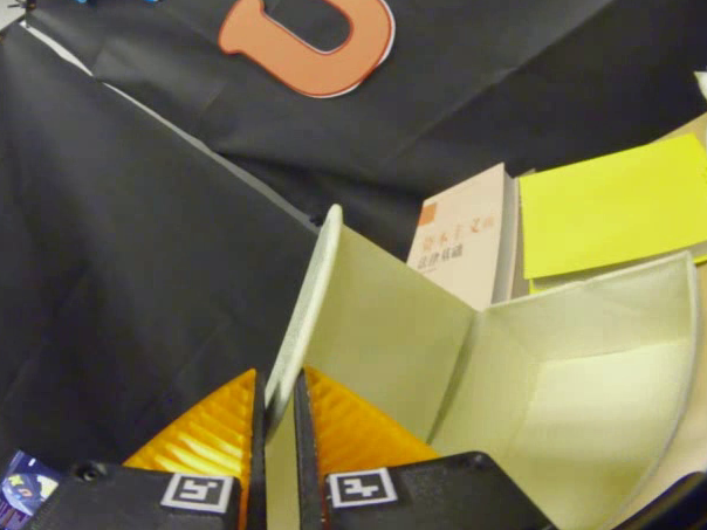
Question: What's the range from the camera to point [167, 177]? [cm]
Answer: About 73 cm.

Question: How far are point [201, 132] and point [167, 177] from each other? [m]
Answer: About 0.15 m.

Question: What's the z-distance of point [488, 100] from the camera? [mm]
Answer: About 559 mm.

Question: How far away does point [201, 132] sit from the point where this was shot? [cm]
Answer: About 77 cm.

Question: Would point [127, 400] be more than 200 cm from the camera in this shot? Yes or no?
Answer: No.

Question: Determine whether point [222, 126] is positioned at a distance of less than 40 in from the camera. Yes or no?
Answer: Yes.

